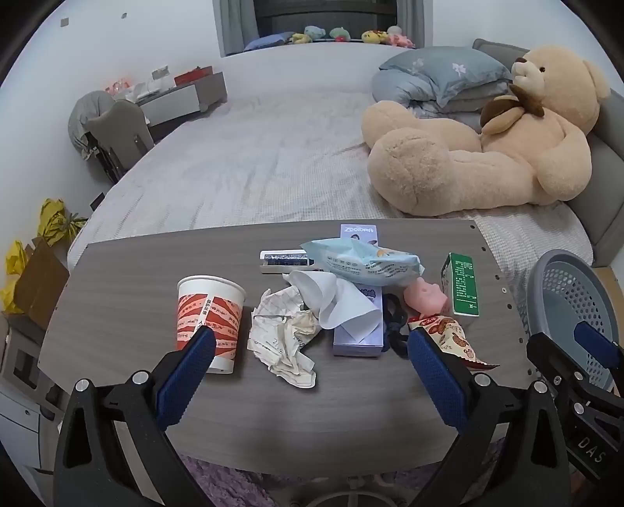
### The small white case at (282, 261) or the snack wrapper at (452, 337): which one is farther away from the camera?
The farther one is the small white case.

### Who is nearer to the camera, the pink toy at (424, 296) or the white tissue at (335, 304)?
The white tissue, it seems.

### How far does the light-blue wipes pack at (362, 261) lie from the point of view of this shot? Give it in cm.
Depth: 18.5 centimeters.

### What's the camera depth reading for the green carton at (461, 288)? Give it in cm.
That's 20.8 centimeters.

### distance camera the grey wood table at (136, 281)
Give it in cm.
The grey wood table at (136, 281) sits about 29.3 centimeters away.

